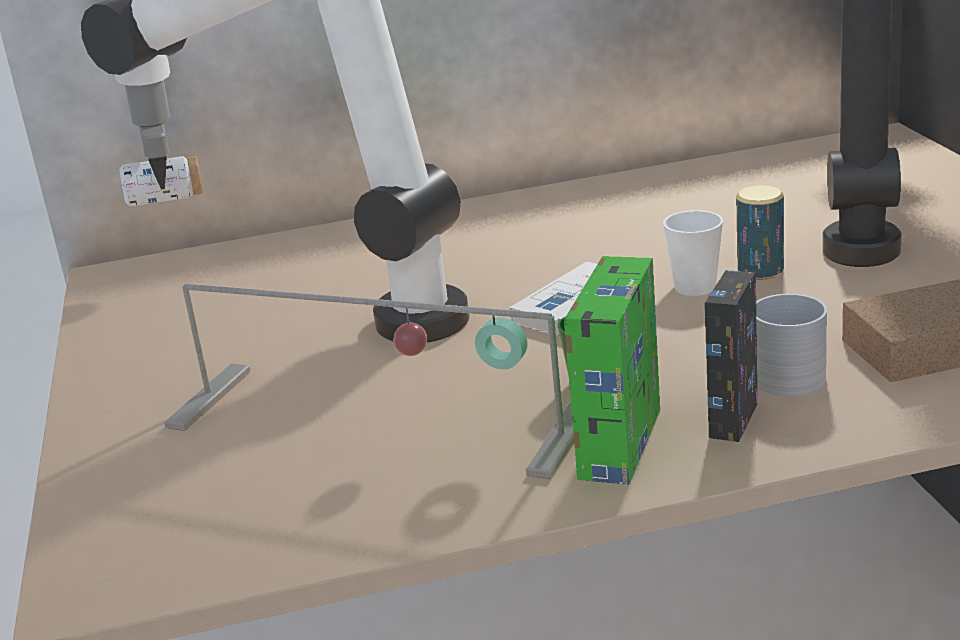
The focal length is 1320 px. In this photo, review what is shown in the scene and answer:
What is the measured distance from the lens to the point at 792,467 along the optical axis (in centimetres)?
145.2

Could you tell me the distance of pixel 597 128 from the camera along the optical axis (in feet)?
7.608

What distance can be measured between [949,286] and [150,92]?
1149mm

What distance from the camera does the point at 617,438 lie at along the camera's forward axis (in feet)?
4.694

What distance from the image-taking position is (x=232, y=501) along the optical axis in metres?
1.506

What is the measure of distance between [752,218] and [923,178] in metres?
0.490

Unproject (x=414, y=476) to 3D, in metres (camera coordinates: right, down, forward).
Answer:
(-0.075, 0.179, 1.514)

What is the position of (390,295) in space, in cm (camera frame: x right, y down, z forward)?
(-12.8, -3.5, 189.2)

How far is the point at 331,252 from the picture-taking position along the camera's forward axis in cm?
215.6

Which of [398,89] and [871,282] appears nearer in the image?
[398,89]

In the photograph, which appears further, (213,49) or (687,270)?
(213,49)

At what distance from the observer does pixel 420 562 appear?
53.86 inches

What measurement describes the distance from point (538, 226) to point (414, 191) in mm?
450

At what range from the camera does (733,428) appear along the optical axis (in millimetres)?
1504

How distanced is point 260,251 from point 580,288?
23.77 inches

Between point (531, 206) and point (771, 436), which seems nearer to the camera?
point (771, 436)

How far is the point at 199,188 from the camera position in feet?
6.665
